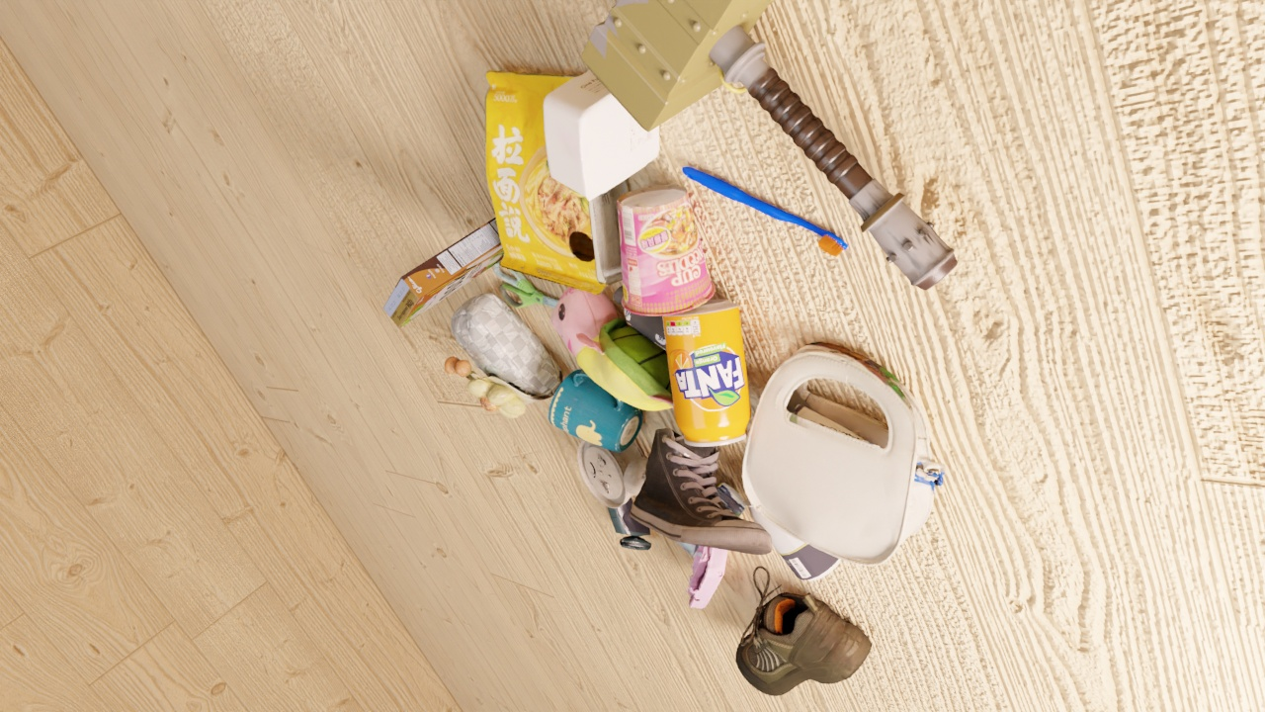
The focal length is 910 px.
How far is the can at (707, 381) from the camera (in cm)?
93.7
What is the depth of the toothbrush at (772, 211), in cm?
83.1
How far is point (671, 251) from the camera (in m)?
0.857
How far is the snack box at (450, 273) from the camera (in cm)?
110.0
